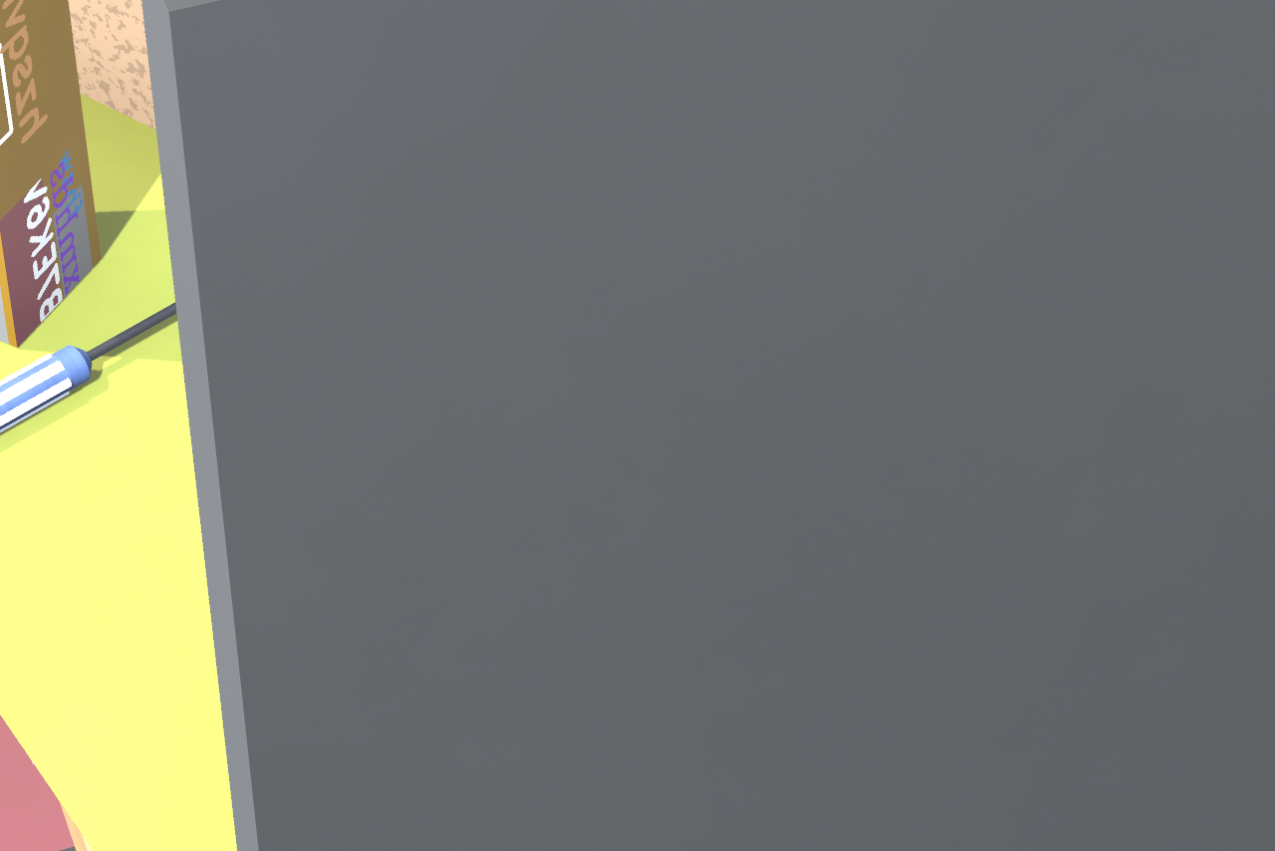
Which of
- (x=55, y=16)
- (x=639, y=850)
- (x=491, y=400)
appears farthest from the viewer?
(x=55, y=16)

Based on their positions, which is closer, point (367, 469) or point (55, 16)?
point (367, 469)

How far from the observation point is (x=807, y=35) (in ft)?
2.327

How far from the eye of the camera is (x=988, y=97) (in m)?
0.732

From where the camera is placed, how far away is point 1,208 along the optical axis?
1.322 meters

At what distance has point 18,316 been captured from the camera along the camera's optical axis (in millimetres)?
1354

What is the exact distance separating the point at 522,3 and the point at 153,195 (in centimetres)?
73.6

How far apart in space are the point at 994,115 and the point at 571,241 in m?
0.073

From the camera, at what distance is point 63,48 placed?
132.1 cm

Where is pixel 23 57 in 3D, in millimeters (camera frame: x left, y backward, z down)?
(177, -1303, -106)

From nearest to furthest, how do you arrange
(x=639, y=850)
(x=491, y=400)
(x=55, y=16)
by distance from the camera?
(x=491, y=400) < (x=639, y=850) < (x=55, y=16)

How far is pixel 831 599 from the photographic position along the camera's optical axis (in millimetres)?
805

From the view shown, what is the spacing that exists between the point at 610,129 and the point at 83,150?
2.185ft

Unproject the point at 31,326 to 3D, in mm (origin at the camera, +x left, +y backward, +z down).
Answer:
(183, -1363, -30)

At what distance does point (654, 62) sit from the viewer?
70.2cm

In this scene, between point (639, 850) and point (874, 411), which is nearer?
point (874, 411)

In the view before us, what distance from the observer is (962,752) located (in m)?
0.849

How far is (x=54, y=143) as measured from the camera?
1337 mm

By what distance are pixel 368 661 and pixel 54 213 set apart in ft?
1.968

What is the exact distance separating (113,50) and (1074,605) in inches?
25.75

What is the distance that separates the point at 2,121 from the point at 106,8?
4.37 inches

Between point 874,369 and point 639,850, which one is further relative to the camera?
point 639,850

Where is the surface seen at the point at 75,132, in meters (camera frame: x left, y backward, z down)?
(0.167, -1.345, -0.087)
